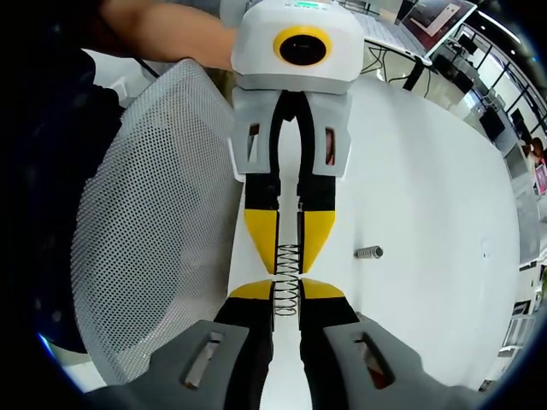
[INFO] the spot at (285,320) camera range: 201 millimetres
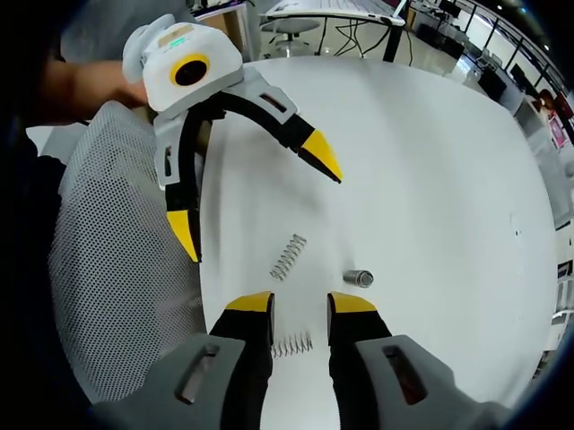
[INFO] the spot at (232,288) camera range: 193 millimetres
